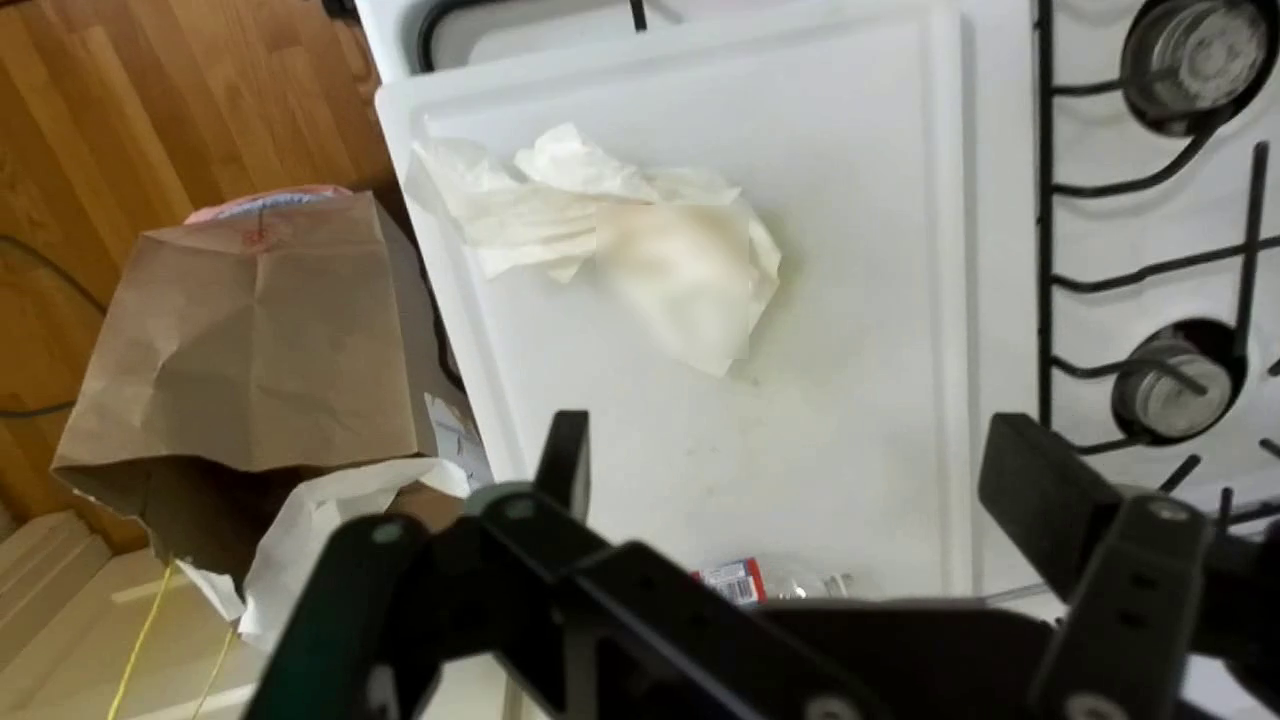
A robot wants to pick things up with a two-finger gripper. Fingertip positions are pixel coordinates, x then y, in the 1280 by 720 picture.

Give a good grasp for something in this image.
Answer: [[1136, 442], [1219, 343]]

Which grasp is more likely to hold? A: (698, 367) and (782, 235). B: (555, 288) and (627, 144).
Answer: B

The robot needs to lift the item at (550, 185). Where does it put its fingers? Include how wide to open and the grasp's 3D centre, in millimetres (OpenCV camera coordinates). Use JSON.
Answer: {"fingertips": [[559, 292], [651, 146]], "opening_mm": 82, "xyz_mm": [-20, -68, 352]}

